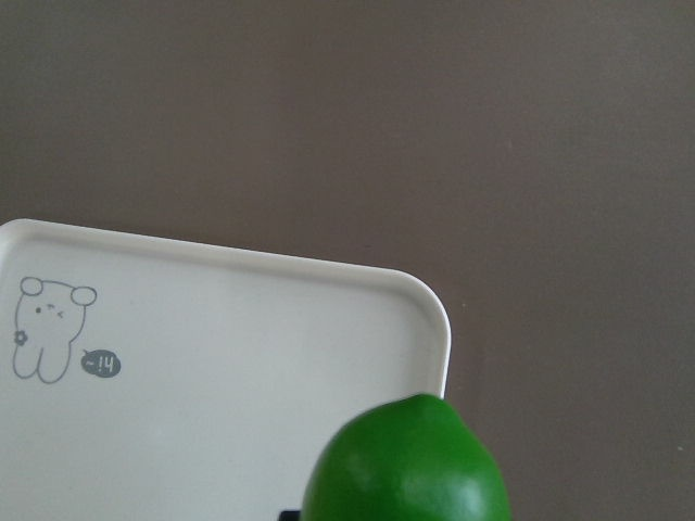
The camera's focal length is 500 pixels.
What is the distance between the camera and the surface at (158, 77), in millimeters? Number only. 334
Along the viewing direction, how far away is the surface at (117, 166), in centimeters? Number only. 33
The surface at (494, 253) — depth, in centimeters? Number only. 26
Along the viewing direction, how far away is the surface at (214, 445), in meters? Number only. 0.28
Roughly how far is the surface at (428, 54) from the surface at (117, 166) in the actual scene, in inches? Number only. 8
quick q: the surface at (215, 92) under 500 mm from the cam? Yes
